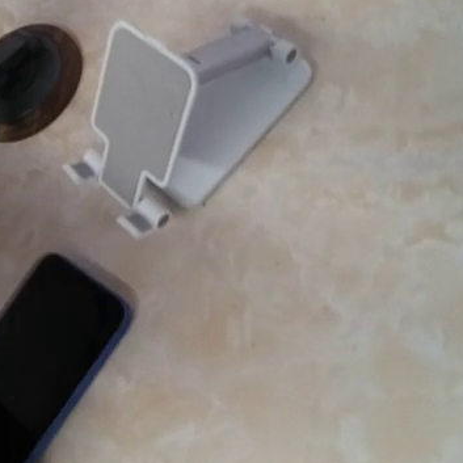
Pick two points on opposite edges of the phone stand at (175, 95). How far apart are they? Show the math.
True size ≈ 12.6 cm
Endpoints: (98, 183), (243, 20)
Size in the image = √((243 − 98)² + (183 − 20)²) = 218 px
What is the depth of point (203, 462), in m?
0.315
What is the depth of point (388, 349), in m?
0.302
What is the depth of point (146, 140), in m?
0.339
